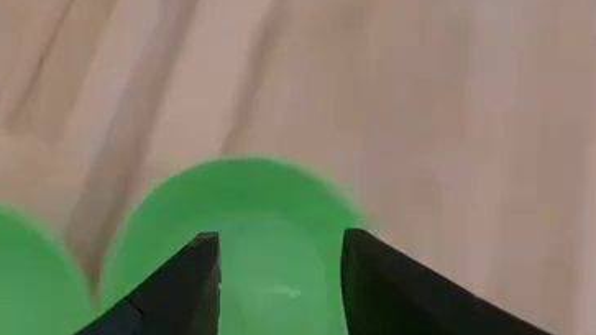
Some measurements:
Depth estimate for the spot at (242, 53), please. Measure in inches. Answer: Close to 11.3 in.
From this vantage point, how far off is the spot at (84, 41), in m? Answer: About 0.277 m from the camera.
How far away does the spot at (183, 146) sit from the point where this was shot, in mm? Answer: That's 268 mm.
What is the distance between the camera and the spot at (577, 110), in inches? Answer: Depth: 12.0 in.
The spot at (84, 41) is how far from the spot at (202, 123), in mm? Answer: I get 81 mm.
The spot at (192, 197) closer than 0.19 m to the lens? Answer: No.
